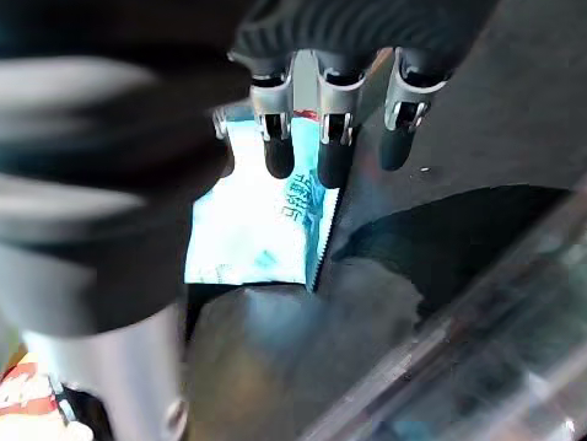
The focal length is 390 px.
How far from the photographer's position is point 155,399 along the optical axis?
0.220ft

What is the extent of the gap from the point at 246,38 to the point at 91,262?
5.0 cm

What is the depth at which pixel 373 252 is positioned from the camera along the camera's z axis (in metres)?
0.223

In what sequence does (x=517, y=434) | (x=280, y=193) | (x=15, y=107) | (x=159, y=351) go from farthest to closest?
(x=280, y=193) > (x=517, y=434) > (x=159, y=351) > (x=15, y=107)

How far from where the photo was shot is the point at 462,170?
22.3cm

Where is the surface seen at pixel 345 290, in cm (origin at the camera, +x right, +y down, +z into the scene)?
(2.9, 4.0, 21.7)

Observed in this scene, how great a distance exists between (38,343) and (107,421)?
0.019 metres

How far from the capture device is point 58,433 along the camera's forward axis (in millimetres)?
235

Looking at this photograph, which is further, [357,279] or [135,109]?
[357,279]

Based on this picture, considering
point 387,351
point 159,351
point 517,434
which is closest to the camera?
point 159,351

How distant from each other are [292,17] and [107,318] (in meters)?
0.060

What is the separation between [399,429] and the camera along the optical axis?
14.4cm

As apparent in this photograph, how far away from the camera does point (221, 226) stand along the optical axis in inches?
10.22

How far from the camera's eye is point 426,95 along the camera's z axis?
14.0 centimetres

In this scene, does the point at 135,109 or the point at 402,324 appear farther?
the point at 402,324

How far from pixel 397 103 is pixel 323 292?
0.117m

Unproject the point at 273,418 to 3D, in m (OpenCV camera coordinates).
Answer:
(-0.010, 0.102, 0.190)

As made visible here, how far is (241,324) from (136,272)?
20.5 cm

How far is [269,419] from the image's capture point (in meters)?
0.190

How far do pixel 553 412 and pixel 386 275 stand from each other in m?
0.096

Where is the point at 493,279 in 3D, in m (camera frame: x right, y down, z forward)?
(0.081, 0.025, 0.161)

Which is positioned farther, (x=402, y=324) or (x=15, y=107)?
(x=402, y=324)

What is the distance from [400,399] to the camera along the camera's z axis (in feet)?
0.497
